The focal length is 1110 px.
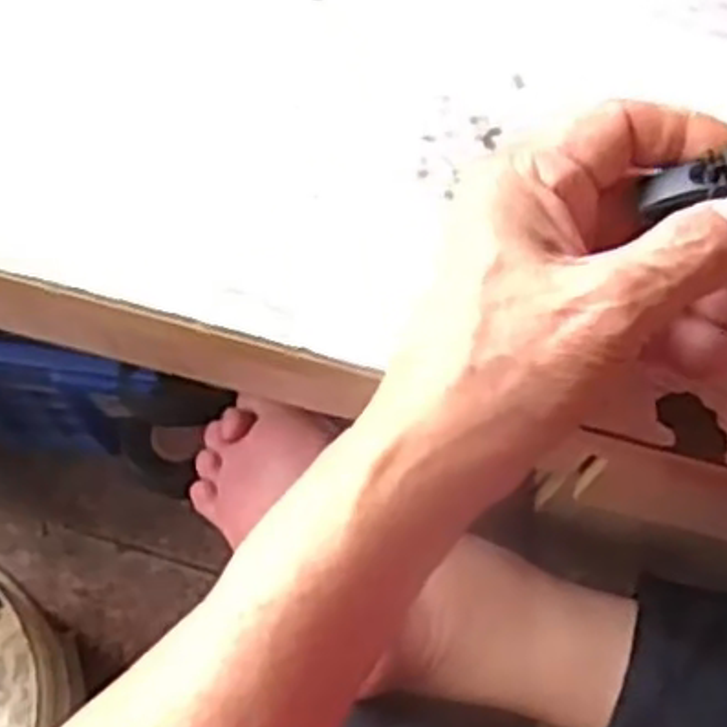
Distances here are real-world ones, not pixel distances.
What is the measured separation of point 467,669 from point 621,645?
0.258ft

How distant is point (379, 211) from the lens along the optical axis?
397mm

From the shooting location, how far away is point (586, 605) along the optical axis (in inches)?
21.32

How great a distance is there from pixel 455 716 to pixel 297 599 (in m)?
0.302

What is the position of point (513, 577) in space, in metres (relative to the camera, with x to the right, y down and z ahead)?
(0.072, 0.104, 0.532)

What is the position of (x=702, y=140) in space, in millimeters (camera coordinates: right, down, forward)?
(100, -65, 332)

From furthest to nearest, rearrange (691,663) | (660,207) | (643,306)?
(691,663), (660,207), (643,306)

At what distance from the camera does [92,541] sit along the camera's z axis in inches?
44.38

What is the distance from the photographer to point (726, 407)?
1.223 ft

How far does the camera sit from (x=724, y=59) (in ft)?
1.358

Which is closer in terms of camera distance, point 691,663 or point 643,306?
point 643,306

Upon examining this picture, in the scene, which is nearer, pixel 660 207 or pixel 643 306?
pixel 643 306

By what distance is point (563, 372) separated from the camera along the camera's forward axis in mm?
296

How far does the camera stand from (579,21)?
0.421 metres

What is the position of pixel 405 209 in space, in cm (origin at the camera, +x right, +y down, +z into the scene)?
(1.5, -5.4, 39.8)

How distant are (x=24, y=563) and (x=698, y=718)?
77.6 centimetres

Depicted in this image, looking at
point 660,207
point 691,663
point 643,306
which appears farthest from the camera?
point 691,663

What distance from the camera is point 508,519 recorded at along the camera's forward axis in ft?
2.115

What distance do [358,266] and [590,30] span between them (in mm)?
128

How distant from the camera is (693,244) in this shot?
30.5cm
